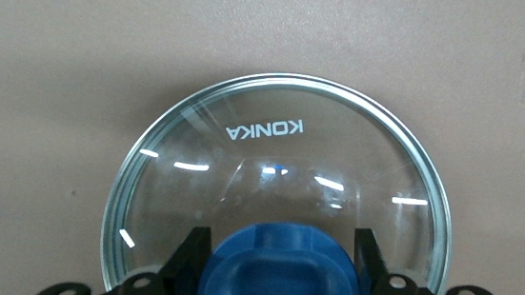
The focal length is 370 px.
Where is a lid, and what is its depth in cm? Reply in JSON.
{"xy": [265, 147], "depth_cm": 18.3}
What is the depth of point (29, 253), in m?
0.188
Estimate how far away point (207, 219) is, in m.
0.185
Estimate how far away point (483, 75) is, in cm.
19.9
